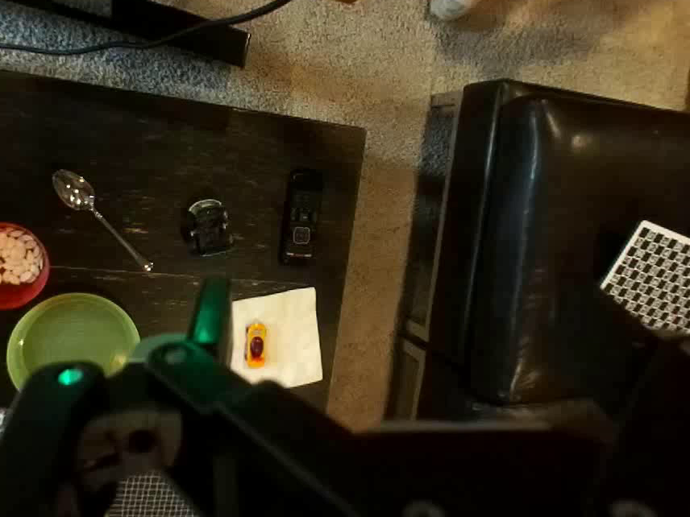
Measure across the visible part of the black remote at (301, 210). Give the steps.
Physical size: about 15.0 cm
Opposite edges: (295, 263), (307, 169)
Size in pixels = sqrt((307 - 295)^2 + (263 - 169)^2) = 95 px
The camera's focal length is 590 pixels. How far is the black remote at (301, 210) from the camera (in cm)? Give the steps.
Depth = focal length * physical size / size in pixels = 590 * 15.0 / 95 = 93.2 cm
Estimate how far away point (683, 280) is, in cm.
101.5
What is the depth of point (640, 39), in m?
1.571
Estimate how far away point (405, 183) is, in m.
1.422
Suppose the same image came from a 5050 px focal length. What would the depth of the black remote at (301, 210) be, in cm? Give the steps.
Depth = focal length * physical size / size in pixels = 5050 * 15.0 / 95 = 797.4 cm
